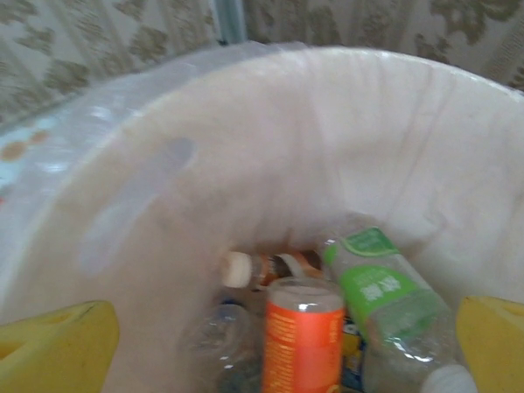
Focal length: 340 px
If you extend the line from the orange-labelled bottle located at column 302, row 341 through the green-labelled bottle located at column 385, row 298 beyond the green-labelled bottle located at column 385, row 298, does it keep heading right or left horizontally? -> right
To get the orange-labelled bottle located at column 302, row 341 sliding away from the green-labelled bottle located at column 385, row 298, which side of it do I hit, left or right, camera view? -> right
